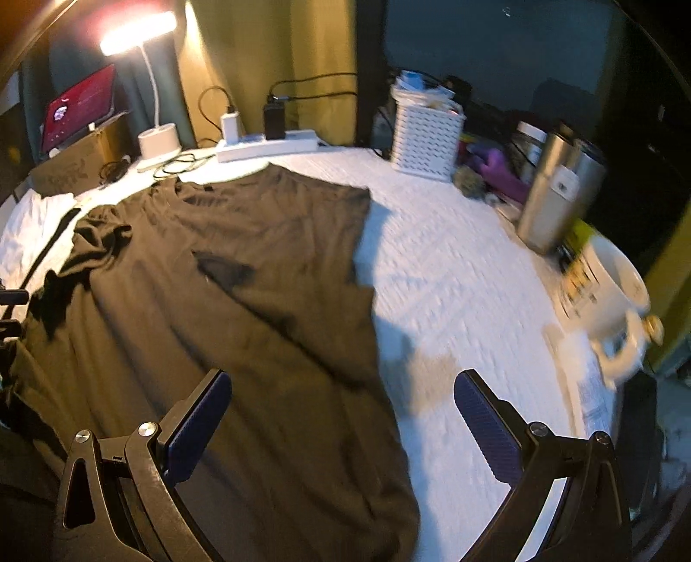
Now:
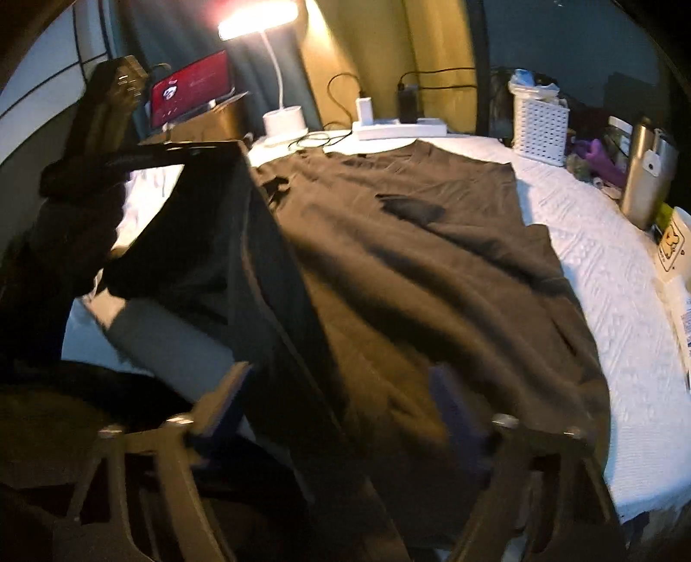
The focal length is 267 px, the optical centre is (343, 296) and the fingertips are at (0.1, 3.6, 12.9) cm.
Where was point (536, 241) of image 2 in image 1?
[352, 311]
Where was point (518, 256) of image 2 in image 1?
[317, 338]
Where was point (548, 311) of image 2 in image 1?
[343, 412]
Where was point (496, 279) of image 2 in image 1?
[289, 365]
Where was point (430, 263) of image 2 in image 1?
[217, 347]
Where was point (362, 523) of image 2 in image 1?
out of view
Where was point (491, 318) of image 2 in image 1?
[264, 424]
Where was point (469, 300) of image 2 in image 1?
[243, 400]
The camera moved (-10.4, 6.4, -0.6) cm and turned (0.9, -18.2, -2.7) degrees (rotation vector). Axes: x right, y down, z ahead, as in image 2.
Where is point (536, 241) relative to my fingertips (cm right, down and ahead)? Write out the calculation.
Match in image 1: (352, 311)
Lens distortion: too large to triangulate
Depth ≈ 18.6 cm
Right of the camera ≈ 16.9 cm
Down from the camera ≈ -4.9 cm
Offset = (right, down, depth) - fingertips = (16.9, -4.9, 18.6) - (0.1, 3.6, 12.9) = (16.8, -8.5, 5.7) cm
Between the fingers? no
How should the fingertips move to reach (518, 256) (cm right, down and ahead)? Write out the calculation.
Match in image 1: (317, 338)
Lens distortion: too large to triangulate
Depth ≈ 18.0 cm
Right of the camera ≈ 14.2 cm
Down from the camera ≈ -3.3 cm
Offset = (right, down, depth) - fingertips = (14.2, -3.3, 18.0) - (0.1, 3.6, 12.9) = (14.1, -6.9, 5.1) cm
Between the fingers? no
